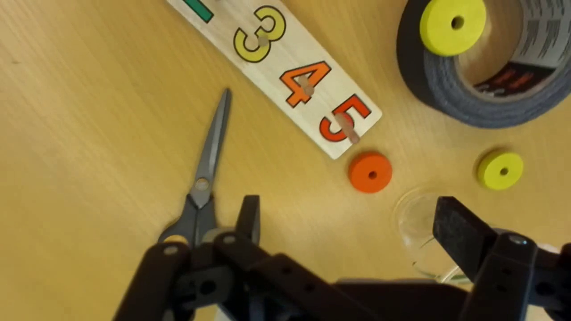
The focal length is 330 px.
Reading the picture as a north-up map, is the round orange block near column 369, row 167 further north than the black tape roll?
[A] yes
[B] no
[B]
Cutting the photo along a vertical line between the black tape roll and the round orange block near column 369, row 167, which half, right or left, would the round orange block near column 369, row 167 end up in?
[A] left
[B] right
[A]
Shifting my gaze from the round orange block near column 369, row 167 to the black tape roll in this shot, do my eyes move right or left?
[A] right
[B] left
[A]
